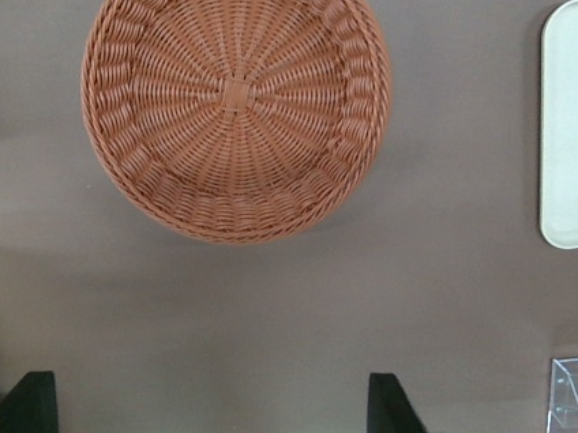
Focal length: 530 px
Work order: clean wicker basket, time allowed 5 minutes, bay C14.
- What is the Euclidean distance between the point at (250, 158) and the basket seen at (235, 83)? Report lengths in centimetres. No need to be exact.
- approximately 8 cm
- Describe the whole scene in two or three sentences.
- A round, reddish-brown woven basket sits on a plain grey surface, seen from above. At the right edge are part of a pale tray with rounded corners and, below it, the corner of a clear plastic-looking object. Two dark gripper fingers show at the bottom of the view.
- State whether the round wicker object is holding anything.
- The round wicker object is empty.
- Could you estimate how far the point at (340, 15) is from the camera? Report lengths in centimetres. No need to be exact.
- approximately 49 cm
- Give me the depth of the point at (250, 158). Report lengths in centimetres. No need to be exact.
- approximately 56 cm
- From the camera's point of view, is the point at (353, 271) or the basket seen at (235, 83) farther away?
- the point at (353, 271)
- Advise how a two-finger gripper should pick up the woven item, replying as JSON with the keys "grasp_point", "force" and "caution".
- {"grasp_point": "the braided rim, with one finger inside and one outside", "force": "gentle to moderate", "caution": "avoid crushing or snagging the weave, and keep it level while lifting"}
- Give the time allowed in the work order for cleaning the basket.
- 5 minutes
